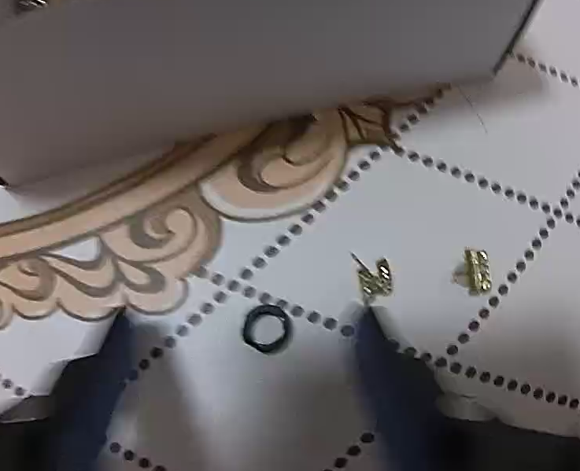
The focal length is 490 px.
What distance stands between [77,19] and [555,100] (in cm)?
15.7

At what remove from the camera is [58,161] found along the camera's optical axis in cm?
13.5

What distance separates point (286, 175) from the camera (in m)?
0.144

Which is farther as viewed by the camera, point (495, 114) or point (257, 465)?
point (495, 114)

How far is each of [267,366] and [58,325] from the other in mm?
62

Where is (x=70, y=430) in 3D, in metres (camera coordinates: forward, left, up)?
(0.075, 0.038, -0.036)

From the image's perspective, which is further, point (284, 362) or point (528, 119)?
point (528, 119)

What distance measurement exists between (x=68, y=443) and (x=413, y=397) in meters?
0.065

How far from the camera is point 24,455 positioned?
2.59 inches

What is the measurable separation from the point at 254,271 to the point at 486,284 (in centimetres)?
6.8

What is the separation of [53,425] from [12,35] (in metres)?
0.078

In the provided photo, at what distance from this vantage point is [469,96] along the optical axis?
0.500 feet

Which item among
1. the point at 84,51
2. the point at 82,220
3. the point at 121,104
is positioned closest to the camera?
the point at 84,51

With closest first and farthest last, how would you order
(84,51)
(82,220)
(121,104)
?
(84,51) → (121,104) → (82,220)

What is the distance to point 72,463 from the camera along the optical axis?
72 millimetres

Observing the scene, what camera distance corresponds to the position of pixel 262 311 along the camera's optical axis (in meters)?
0.131

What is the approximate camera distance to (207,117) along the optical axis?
135 mm

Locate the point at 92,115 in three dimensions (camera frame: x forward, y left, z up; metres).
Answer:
(0.119, 0.053, 0.032)

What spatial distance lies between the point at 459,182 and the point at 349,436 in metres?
0.082

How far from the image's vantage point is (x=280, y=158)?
0.477ft

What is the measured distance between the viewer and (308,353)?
129mm

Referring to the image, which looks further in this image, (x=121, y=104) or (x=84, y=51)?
(x=121, y=104)

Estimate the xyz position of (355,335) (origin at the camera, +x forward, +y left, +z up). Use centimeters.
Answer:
(12.8, -1.8, -2.7)
